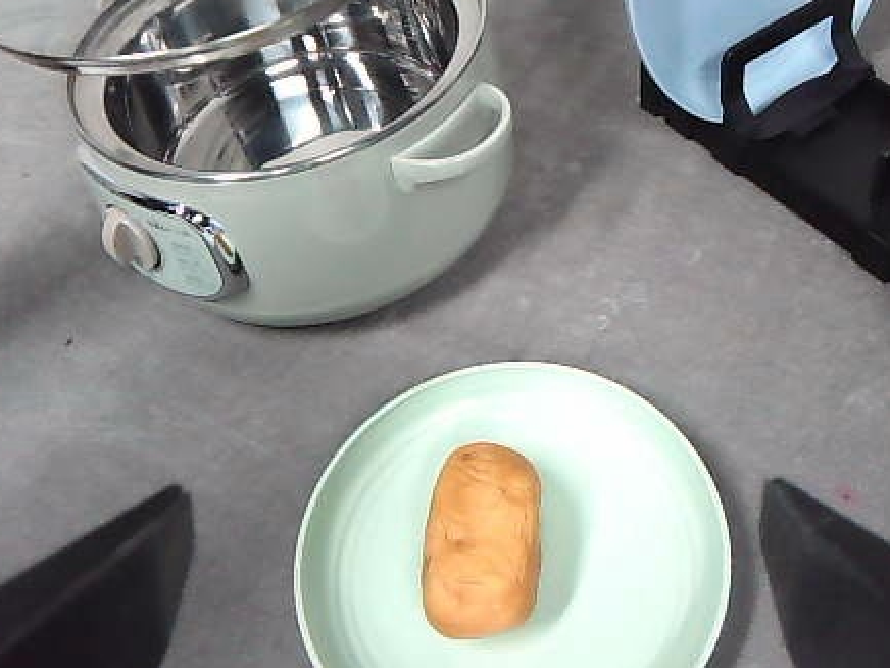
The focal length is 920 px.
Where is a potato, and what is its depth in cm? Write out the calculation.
Location: (484, 519)
Edge pixels: (481, 444), (481, 636)
Size in pixels = 636 − 444 = 192 px
Real size ≈ 8.4 cm
Depth = focal length × real size / size in pixels = 920 × 8.4 / 192 = 40.2 cm
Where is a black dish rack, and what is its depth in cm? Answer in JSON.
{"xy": [852, 176], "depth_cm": 56.4}
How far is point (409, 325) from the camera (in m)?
0.546
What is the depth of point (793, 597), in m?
0.114
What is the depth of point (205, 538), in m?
0.475
